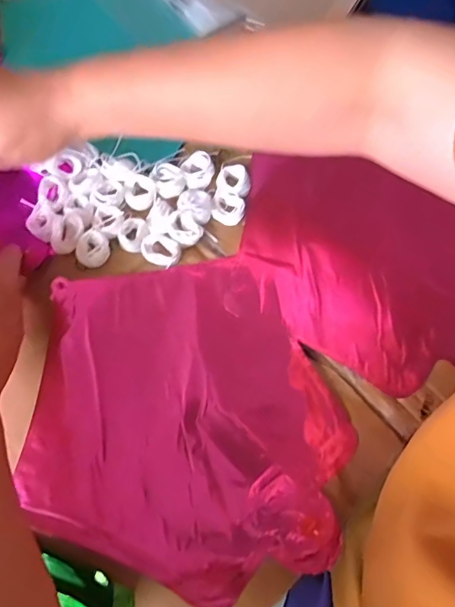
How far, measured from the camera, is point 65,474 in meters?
0.34

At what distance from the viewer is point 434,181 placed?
0.953 feet

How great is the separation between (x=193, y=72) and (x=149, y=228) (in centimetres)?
13.4

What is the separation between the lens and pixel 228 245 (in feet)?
1.31

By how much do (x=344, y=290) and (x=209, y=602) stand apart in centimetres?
25.3

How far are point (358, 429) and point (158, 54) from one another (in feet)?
0.99

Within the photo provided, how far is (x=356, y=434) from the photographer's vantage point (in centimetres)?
36.2

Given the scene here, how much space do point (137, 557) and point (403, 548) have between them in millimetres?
176

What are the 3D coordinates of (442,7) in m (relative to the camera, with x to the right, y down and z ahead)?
(0.265, -0.365, 0.577)

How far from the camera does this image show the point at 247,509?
332 mm

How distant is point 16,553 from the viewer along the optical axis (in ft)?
0.81

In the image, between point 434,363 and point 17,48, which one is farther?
point 17,48

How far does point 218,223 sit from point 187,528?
23.8cm

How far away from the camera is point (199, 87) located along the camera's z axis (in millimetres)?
298

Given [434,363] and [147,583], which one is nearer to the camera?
[147,583]

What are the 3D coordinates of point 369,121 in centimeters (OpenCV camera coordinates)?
(8.8, -11.2, 28.8)

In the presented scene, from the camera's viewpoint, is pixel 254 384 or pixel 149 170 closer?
pixel 254 384

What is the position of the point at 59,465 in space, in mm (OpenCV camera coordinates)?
(-122, 118, 340)

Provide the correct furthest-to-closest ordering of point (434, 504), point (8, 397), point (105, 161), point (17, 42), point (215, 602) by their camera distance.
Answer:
point (17, 42), point (105, 161), point (8, 397), point (215, 602), point (434, 504)

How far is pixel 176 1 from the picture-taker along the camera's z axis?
1.557 ft

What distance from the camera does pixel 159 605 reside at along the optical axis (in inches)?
12.59

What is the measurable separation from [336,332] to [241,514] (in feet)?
0.51

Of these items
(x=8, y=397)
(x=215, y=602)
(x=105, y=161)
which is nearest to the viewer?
(x=215, y=602)
